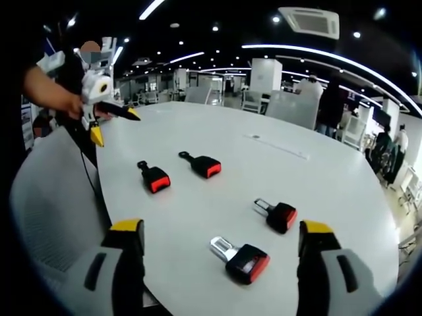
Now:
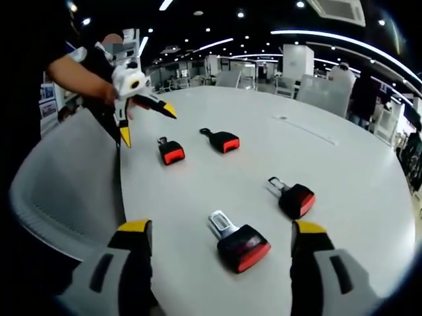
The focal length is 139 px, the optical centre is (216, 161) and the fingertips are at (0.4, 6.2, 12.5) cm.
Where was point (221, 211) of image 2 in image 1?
[220, 237]
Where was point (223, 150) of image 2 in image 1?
[207, 175]
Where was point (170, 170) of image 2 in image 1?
[157, 198]
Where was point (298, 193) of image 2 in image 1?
[282, 210]
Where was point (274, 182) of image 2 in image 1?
[260, 203]
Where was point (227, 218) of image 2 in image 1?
[226, 241]
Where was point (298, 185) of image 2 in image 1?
[281, 203]
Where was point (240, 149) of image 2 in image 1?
[221, 172]
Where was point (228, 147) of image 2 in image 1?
[211, 172]
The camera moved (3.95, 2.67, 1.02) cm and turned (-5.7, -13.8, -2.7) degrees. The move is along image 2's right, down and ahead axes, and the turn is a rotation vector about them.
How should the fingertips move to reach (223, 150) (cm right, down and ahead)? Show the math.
In image 1: (207, 175)
Lens distortion: small
Without the rotation = (207, 175) rotated by (5.7, 13.8, 2.7) degrees = (240, 162)
Disparity in x = 240 - 223 = 17 px
Pixels from centre = 240 - 216 = 24 px
Depth = (focal length × move right - pixels from centre × move ahead) / disparity = (139 × 3.95 - 24 × 1.02) / 17 = (549.05 - 24.48) / 17 = 524.57 / 17 = 30.9 cm
Right of the camera ≈ 1.7 cm
Down from the camera ≈ -2.4 cm
Offset = (right, down, depth) - fingertips = (1.7, -2.4, 30.9) - (0.4, 6.2, 12.5) = (1.3, -8.6, 18.4) cm
Would the fingertips close on that exact spot? no
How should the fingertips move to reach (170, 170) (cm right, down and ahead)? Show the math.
In image 1: (157, 198)
Lens distortion: too large to triangulate
Depth ≈ 28.2 cm
Right of the camera ≈ -9.6 cm
Down from the camera ≈ 1.8 cm
Offset = (right, down, depth) - fingertips = (-9.6, 1.8, 28.2) - (0.4, 6.2, 12.5) = (-10.0, -4.4, 15.7) cm
Would the fingertips close on that exact spot? no
